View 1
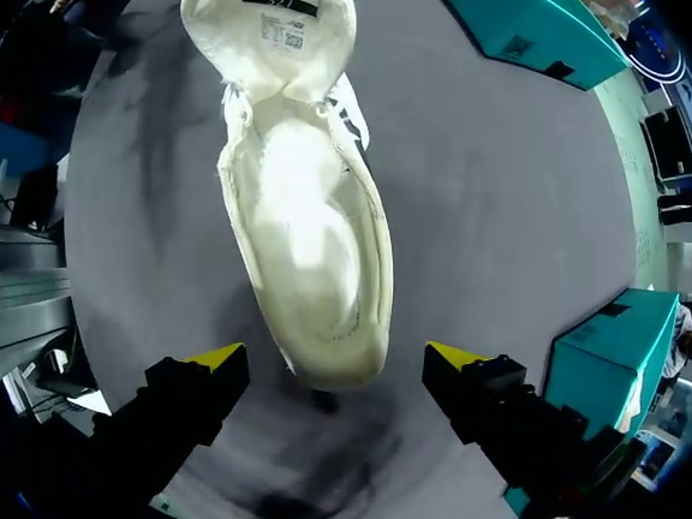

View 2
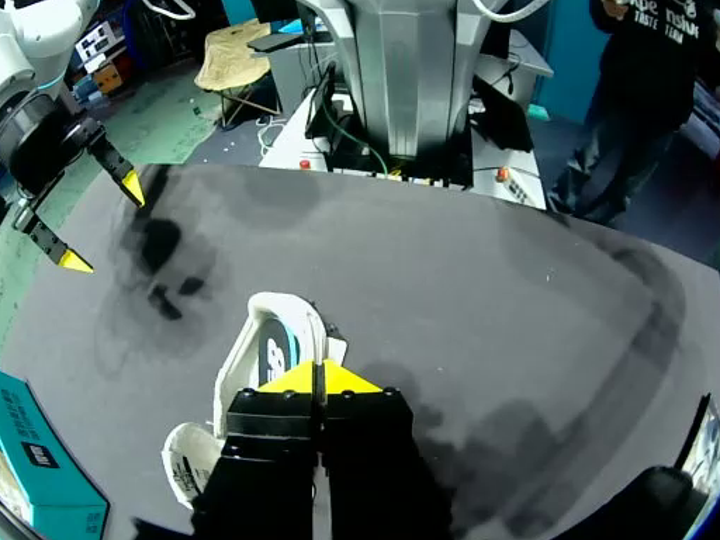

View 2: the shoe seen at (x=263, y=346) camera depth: 258 mm
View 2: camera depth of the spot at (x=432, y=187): 432 mm
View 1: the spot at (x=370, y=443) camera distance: 222 mm
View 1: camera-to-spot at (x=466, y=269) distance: 222 mm
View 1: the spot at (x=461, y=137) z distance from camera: 218 mm
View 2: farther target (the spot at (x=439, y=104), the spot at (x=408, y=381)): the spot at (x=439, y=104)
